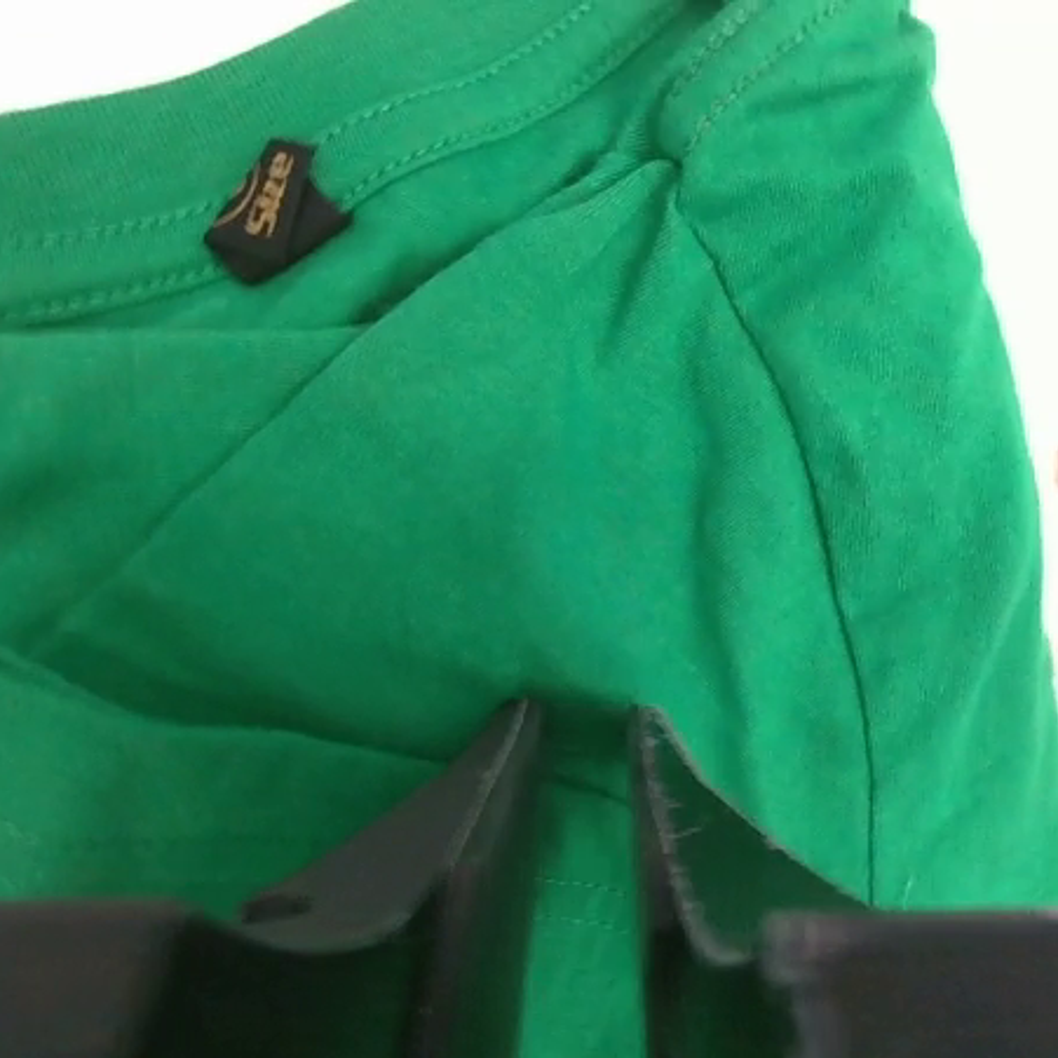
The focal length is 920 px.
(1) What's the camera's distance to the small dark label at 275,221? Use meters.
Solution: 0.12 m
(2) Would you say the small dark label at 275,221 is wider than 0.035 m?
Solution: no
